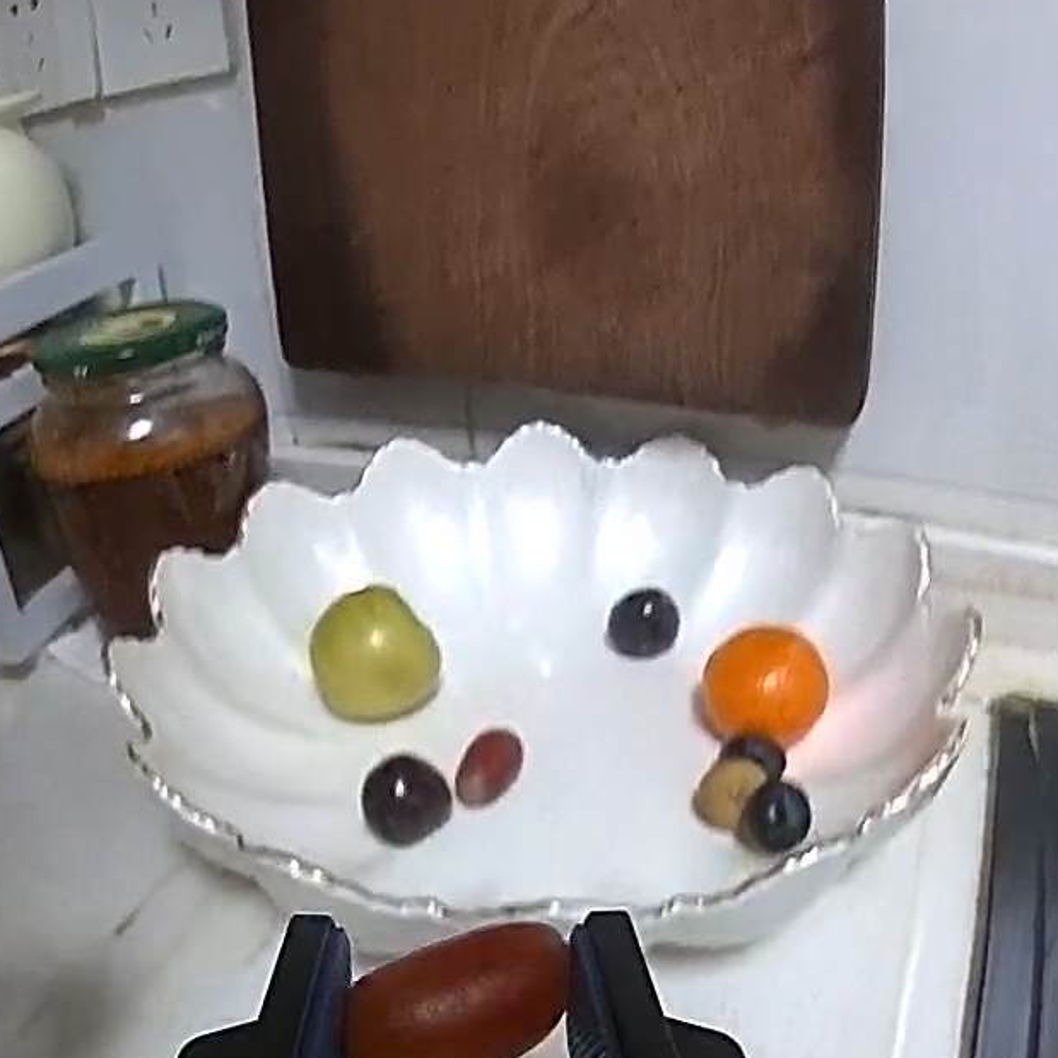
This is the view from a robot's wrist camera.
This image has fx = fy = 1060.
Operator: closer to camera: the green fruit located at [370, 652] or the white scalloped bowl?
A) the white scalloped bowl
B) the green fruit
Robot: B
Operator: the green fruit located at [370, 652] how wide
A) 9 centimeters
B) 4 centimeters
Robot: B
Operator: What distance is there between the white scalloped bowl located at [511, 552] and the glossy red oval fruit located at [464, 1007]?
A) 17 centimeters
B) 35 centimeters
Robot: B
